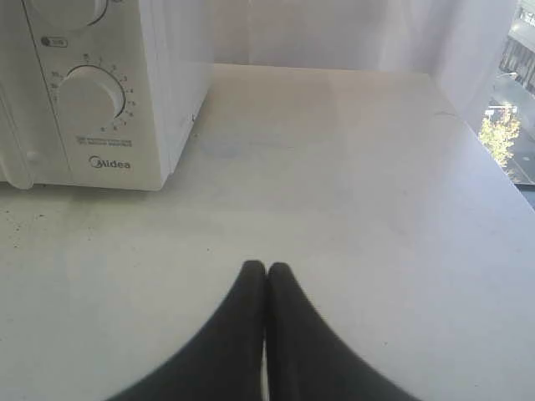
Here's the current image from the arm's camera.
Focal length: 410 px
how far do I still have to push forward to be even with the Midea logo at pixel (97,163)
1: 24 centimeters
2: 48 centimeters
1
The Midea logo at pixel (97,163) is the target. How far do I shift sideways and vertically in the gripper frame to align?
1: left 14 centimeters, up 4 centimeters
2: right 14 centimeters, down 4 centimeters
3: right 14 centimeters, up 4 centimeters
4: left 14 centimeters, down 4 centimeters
4
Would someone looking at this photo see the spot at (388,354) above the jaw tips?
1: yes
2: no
2
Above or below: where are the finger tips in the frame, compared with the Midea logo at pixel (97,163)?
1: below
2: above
1
